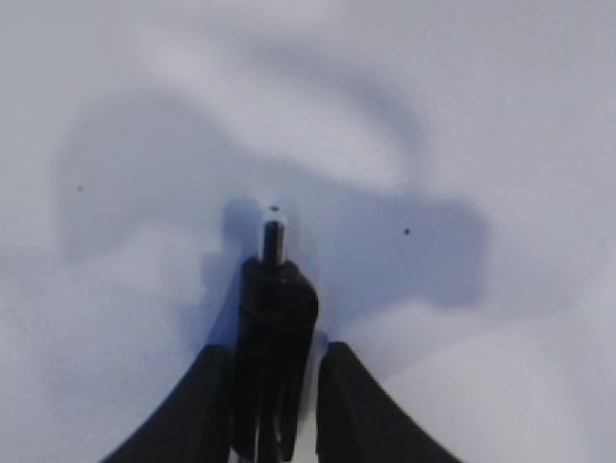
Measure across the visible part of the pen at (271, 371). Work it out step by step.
Actual span ≈ 1.4 cm
Edge pixels: (233, 369), (303, 374)
Apparent span = √((303 - 233)² + (374 - 369)²) = 70 px
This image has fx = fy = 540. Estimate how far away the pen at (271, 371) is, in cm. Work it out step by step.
Distance from the camera = focal length · actual span / apparent span = 540 · 1.4 / 70 = 10.8 cm
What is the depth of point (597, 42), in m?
0.10
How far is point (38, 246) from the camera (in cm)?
10.5
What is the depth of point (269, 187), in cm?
10.4
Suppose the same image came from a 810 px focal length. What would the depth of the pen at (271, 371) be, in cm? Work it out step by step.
Distance from the camera = focal length · actual span / apparent span = 810 · 1.4 / 70 = 16.2 cm
